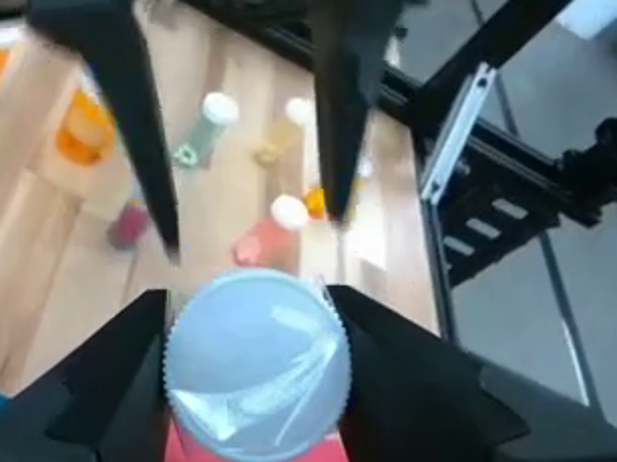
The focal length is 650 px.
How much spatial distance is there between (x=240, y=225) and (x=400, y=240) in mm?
183

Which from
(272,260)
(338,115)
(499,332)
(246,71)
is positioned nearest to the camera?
(338,115)

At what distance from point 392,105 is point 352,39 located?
0.570 m

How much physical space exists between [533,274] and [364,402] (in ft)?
8.028

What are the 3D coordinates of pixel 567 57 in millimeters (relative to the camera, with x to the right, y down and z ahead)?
(1504, -1039, 4157)

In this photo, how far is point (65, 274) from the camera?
0.385 metres

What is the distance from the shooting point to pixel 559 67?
394.7 centimetres

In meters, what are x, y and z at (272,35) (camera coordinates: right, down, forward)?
(-0.039, -0.205, 0.676)

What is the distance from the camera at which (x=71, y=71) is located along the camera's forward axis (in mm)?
489

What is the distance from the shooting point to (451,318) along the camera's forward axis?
602mm

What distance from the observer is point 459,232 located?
2.848 feet

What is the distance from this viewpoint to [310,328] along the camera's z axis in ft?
0.291

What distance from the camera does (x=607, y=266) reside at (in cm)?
277.6

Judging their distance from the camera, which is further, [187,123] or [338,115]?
[187,123]

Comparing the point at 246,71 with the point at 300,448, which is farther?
the point at 246,71

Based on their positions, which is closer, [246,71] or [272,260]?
[272,260]

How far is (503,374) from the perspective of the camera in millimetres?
78

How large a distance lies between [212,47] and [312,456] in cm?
40.6

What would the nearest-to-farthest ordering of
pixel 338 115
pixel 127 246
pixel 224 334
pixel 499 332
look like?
1. pixel 224 334
2. pixel 338 115
3. pixel 127 246
4. pixel 499 332

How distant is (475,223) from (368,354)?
804 millimetres

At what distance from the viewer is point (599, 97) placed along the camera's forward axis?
158.41 inches

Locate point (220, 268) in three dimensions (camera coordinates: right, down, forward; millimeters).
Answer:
(-65, 27, 470)

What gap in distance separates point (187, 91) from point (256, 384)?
0.509 m
